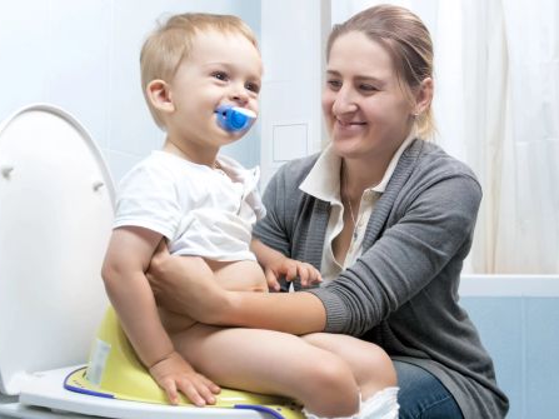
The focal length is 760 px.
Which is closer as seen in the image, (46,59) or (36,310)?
(36,310)

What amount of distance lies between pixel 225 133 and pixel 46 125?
0.88 feet

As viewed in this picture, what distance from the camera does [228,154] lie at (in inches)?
74.7

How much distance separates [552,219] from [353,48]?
78 cm

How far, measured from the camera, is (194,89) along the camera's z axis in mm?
962

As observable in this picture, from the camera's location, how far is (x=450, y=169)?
3.36 feet

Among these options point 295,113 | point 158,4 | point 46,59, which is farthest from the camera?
point 295,113

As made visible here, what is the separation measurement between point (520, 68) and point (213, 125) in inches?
38.2

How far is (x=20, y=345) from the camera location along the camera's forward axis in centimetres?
98

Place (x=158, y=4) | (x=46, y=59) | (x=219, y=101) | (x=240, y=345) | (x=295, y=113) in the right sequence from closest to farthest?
(x=240, y=345) → (x=219, y=101) → (x=46, y=59) → (x=158, y=4) → (x=295, y=113)

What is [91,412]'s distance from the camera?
0.79 meters

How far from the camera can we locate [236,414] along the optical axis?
0.73m

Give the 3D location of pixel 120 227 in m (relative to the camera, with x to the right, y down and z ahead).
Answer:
(-0.18, 0.02, 0.86)

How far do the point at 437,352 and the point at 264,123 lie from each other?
110 centimetres

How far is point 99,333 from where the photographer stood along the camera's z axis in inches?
35.6

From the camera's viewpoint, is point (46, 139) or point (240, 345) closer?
point (240, 345)

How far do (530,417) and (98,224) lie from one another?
0.96m

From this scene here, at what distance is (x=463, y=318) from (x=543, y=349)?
543mm

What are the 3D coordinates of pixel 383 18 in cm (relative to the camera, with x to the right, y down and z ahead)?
(15, -28, 111)

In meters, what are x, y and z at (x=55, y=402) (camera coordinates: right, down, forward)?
(-0.24, 0.21, 0.83)

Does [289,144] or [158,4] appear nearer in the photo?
[158,4]

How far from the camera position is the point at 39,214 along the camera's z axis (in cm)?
102

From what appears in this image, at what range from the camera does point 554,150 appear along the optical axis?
1650 millimetres
